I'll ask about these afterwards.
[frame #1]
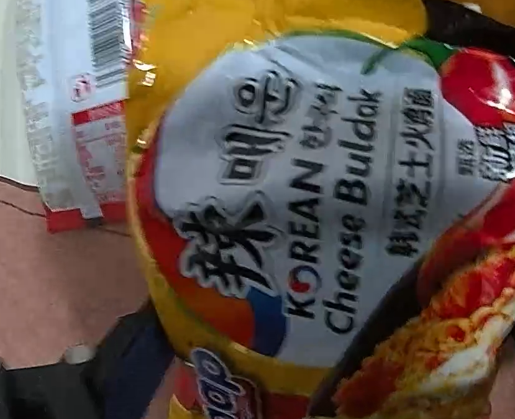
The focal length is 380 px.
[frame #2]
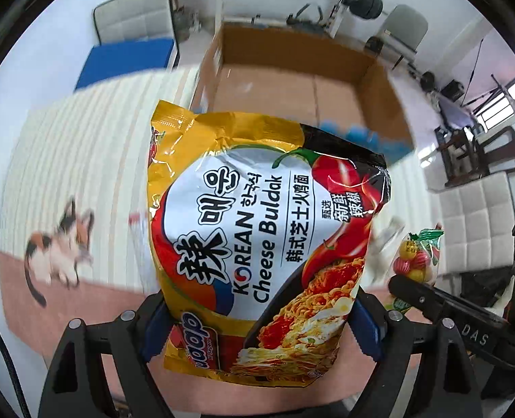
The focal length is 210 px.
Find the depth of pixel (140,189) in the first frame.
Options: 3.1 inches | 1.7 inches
3.1 inches
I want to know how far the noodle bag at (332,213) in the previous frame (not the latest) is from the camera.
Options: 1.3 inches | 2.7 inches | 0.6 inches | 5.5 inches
2.7 inches
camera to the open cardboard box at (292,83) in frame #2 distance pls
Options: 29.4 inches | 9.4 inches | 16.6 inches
16.6 inches
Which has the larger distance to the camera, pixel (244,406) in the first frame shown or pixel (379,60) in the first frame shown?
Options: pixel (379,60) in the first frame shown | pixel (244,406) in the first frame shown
pixel (244,406) in the first frame shown
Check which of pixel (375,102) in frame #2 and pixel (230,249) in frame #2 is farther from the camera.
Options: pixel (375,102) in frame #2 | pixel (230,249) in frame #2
pixel (375,102) in frame #2
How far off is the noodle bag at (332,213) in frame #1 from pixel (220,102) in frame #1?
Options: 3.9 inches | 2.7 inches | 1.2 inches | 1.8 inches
1.2 inches
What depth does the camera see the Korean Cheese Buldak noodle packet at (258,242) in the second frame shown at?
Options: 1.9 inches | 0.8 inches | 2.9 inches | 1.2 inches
2.9 inches
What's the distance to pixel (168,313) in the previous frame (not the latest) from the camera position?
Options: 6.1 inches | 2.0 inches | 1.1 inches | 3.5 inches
3.5 inches
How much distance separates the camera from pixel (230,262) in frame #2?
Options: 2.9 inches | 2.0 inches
2.9 inches
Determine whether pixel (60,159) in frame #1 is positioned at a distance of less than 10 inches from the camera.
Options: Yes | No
Yes
